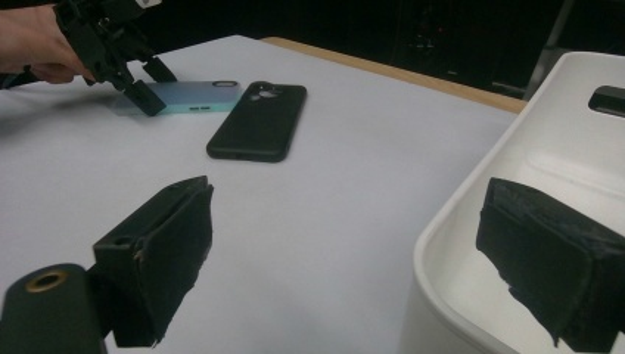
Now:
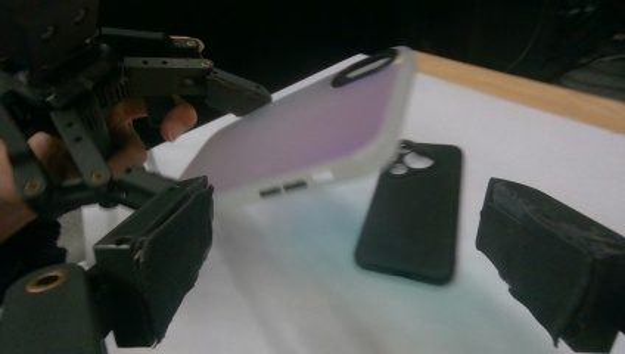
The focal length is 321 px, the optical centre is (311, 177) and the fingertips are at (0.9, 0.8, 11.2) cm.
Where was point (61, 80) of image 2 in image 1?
out of view
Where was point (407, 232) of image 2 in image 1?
[253, 131]
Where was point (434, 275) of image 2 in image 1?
[270, 153]
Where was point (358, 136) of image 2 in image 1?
out of view
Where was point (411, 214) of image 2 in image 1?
[259, 121]
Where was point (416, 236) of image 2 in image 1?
[260, 133]
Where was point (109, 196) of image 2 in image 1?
out of view
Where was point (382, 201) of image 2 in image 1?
[238, 114]
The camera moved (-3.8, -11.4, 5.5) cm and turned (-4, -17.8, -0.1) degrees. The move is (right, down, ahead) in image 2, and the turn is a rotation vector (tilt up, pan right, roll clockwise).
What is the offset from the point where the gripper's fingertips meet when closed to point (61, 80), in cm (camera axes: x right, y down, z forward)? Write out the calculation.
Match in image 1: out of view, so can't triangulate
Estimated depth: about 15.2 cm
Right of the camera: about -12.0 cm
Down from the camera: about -4.6 cm
From the fingertips = (right, down, depth) - fingertips = (-12.0, -4.6, 15.2) - (0.9, 0.8, 11.2) = (-12.9, -5.4, 4.0) cm
If I closed now, would that point be between the fingertips? no
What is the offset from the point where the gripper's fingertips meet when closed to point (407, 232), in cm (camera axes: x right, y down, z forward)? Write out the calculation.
Match in image 1: (253, 131)
Lens distortion: small
With the camera's turn undone = (253, 131) rotated by (4, 17.8, 0.1) degrees = (354, 108)
Shift in y = 108 - 232 = -124 px
Pixels from centre = 108 - 177 = -69 px
Depth = (focal length * move down - pixels from centre * move ahead) / shift = (321 * (-11.4) - (-69) * 5.5) / (-124) = (-3659.4 - (-379.5)) / (-124) = -3279.9 / (-124) = 26.5 cm
Right of the camera = (x - centre x) * depth / focal length = (407 - 311) * 26.5 / 321 = 7.9 cm
Down from the camera = (y - centre y) * depth / focal length = (232 - 177) * 26.5 / 321 = 4.5 cm
From the fingertips = (right, down, depth) - fingertips = (7.9, 4.5, 26.5) - (0.9, 0.8, 11.2) = (7.0, 3.7, 15.3) cm
If I closed now, would that point be between the fingertips? no
